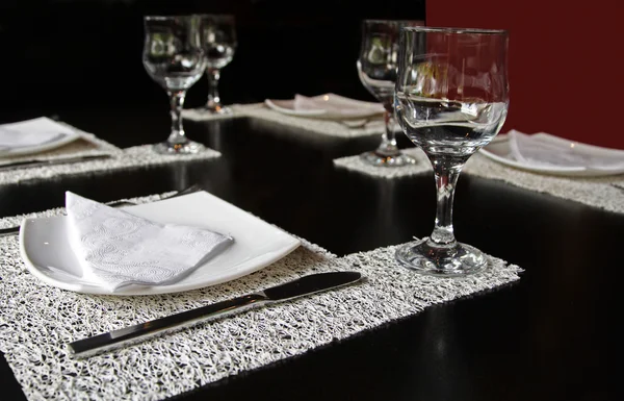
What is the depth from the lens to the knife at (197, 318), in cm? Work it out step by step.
Edge pixels: (70, 351), (357, 272)
Physical size across the view: about 23.5 cm
Size in the image = sqrt((357 - 70)^2 + (351 - 272)^2) = 298 px
Focal length: about 700 px
Depth = focal length * physical size / size in the image = 700 * 23.5 / 298 = 55.2 cm
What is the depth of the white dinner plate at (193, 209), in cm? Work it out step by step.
Edge pixels: (31, 272), (286, 232)
Physical size across the view: about 24.6 cm
Size in the image = sqrt((286 - 31)^2 + (272 - 232)^2) = 258 px
Depth = focal length * physical size / size in the image = 700 * 24.6 / 258 = 66.7 cm
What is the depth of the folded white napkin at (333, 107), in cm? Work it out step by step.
Edge pixels: (293, 103), (384, 110)
Physical size across the view: about 20.6 cm
Size in the image = sqrt((384 - 293)^2 + (110 - 103)^2) = 91 px
Depth = focal length * physical size / size in the image = 700 * 20.6 / 91 = 158.5 cm
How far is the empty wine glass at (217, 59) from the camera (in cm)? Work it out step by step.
Edge pixels: (217, 14), (222, 113)
Physical size across the view: about 23.5 cm
Size in the image = sqrt((222 - 217)^2 + (113 - 14)^2) = 99 px
Depth = focal length * physical size / size in the image = 700 * 23.5 / 99 = 166.2 cm
